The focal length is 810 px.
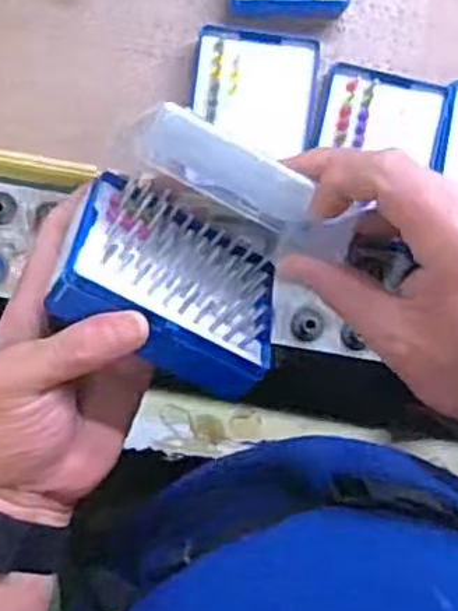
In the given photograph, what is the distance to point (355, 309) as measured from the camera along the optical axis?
0.35 m

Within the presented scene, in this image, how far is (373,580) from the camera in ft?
1.06

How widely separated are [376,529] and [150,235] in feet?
0.55

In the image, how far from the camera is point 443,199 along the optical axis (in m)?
0.31

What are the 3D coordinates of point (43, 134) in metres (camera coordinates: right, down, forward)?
(-0.122, -0.112, 0.520)

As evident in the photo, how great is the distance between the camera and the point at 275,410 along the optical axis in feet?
2.04

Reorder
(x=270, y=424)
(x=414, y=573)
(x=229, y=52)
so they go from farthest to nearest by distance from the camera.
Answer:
(x=270, y=424)
(x=229, y=52)
(x=414, y=573)

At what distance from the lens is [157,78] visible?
527mm

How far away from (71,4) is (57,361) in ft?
0.92

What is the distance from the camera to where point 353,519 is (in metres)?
0.38

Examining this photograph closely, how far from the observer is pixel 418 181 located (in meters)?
0.31

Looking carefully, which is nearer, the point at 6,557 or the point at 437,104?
the point at 6,557

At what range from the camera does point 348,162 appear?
32.7 cm

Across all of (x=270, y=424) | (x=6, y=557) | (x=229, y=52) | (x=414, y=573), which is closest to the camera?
(x=414, y=573)

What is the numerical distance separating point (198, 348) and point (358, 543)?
0.11 m

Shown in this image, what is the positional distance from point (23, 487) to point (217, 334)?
0.12m

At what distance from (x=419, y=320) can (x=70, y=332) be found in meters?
0.15

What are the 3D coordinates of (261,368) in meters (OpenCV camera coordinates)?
(0.015, 0.029, 0.381)

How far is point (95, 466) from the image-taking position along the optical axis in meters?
0.40

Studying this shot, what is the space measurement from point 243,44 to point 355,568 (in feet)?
1.06

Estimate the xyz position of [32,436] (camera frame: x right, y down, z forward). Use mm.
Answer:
(-86, 57, 355)

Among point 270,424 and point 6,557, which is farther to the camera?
point 270,424

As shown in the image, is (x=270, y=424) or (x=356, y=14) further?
(x=270, y=424)
